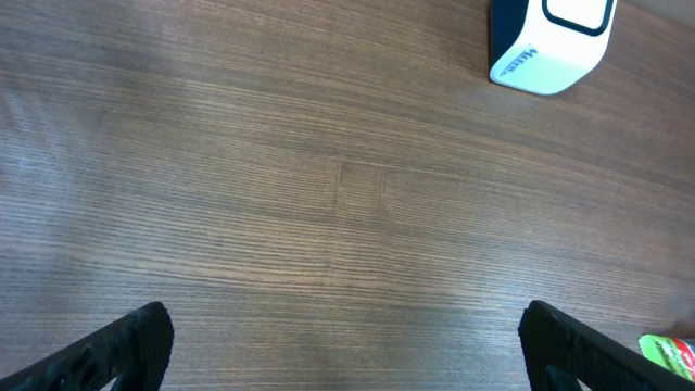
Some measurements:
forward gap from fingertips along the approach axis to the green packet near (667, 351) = 15.4 centimetres
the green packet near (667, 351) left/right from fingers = 29.1 centimetres to the right
